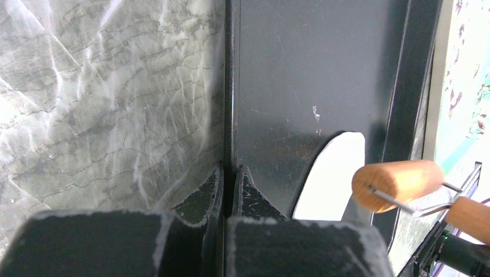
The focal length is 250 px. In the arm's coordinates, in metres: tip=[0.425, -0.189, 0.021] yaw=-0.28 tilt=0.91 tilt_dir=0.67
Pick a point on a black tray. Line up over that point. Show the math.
Black tray: at (300, 69)
Where the gripper would land: (224, 165)
Offset right in the image ≈ 0.060 m
Offset up in the image ≈ 0.062 m
Image right, in the arm's axes = (cos(yaw), sin(yaw)) = (cos(-0.28), sin(-0.28)) = (0.961, -0.276)
Image up, in the arm's axes = (-sin(yaw), cos(yaw)) = (0.276, 0.961)
Move = offset right × image right + offset up × image up = 0.060 × (0.961, -0.276) + 0.062 × (0.276, 0.961) = (0.075, 0.043) m
New position = tip + move = (0.425, -0.189) + (0.075, 0.043) = (0.500, -0.146) m
Length of the move = √(0.075² + 0.043²) = 0.086 m
Lined up before moving (within 0.02 m)? 0.086 ≥ 0.02, so no
